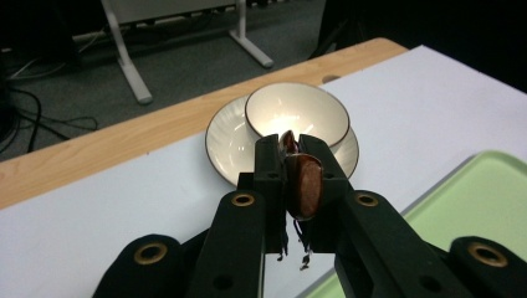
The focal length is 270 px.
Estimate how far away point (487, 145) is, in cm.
38.2
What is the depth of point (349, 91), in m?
0.449
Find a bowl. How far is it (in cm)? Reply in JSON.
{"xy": [287, 106], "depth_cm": 33.1}
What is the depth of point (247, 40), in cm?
176.7
